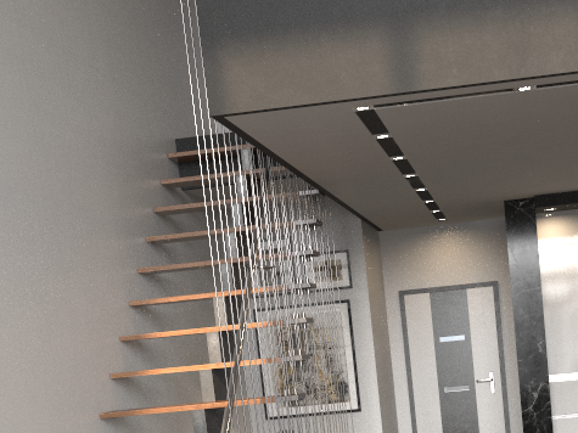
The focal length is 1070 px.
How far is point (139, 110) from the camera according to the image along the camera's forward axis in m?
7.89

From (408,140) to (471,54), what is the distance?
1.23 metres

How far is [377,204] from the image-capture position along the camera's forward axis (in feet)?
28.4

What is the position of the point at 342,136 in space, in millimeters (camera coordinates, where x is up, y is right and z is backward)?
(399, 282, -5756)

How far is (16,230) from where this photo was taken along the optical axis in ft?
18.7

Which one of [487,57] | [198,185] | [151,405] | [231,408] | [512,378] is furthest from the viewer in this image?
[512,378]

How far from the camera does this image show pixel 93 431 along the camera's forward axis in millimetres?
6152

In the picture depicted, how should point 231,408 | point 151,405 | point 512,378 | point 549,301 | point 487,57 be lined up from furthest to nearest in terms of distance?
1. point 512,378
2. point 549,301
3. point 151,405
4. point 231,408
5. point 487,57

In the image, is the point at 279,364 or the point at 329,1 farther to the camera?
the point at 279,364

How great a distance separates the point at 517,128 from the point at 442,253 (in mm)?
4706

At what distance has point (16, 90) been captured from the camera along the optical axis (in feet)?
19.7

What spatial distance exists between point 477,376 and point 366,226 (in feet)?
6.17

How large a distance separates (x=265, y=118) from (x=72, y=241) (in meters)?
1.72

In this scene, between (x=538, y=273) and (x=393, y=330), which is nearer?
(x=538, y=273)

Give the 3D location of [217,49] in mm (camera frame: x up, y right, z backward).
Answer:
(706, -301, -5059)

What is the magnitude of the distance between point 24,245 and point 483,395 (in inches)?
228

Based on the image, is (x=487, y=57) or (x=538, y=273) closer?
(x=487, y=57)

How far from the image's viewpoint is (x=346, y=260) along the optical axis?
9503mm

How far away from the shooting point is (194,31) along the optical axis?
31.5 ft

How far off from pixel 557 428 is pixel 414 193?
103 inches

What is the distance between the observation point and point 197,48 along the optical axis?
964 cm

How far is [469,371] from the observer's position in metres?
10.4

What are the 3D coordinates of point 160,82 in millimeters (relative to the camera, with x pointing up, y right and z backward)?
(941, -924, -8453)
